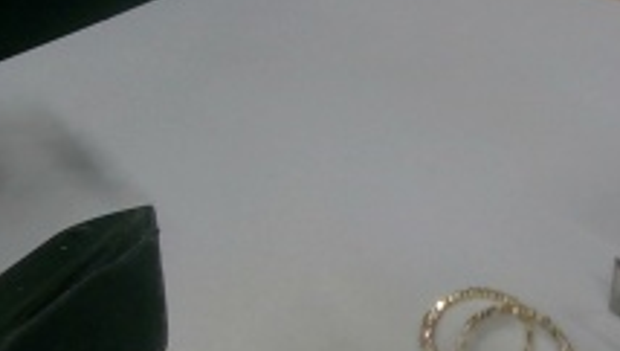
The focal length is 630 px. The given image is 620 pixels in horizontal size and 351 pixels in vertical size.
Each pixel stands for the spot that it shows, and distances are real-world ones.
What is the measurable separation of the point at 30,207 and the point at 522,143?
26.3cm

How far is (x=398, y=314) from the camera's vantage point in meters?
0.248

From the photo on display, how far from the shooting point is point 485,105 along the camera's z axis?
1.121 feet

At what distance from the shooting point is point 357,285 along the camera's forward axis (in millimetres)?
264

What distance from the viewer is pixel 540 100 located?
334 mm

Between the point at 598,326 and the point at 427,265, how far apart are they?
0.243 ft

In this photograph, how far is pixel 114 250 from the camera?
8.0cm

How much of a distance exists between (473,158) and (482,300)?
0.090 metres

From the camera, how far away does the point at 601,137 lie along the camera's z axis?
0.299 meters

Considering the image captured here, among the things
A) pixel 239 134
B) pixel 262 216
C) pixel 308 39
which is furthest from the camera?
pixel 308 39

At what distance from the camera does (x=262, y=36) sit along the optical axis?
46.1 cm

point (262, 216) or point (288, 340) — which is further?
point (262, 216)

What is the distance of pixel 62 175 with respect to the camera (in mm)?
377

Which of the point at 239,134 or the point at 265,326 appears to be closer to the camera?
the point at 265,326

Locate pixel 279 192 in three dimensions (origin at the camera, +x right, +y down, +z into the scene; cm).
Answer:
(-1.3, 0.9, 32.3)

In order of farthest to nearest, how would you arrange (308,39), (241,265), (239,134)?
1. (308,39)
2. (239,134)
3. (241,265)

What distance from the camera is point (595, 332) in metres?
0.219

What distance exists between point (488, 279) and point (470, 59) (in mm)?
176

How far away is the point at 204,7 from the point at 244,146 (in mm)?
202

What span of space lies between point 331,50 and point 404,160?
13.1 centimetres

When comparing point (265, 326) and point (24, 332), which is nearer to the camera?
point (24, 332)

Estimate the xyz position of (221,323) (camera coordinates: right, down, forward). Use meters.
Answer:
(-0.035, 0.062, 0.267)

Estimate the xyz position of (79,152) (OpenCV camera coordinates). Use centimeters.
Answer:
(-13.2, -1.3, 39.2)
